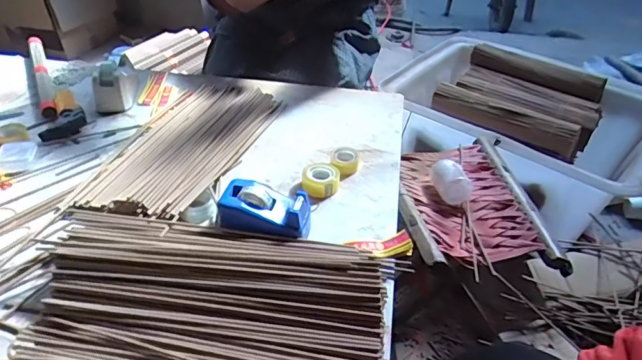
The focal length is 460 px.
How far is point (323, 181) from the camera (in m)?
0.595
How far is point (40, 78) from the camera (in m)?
0.817
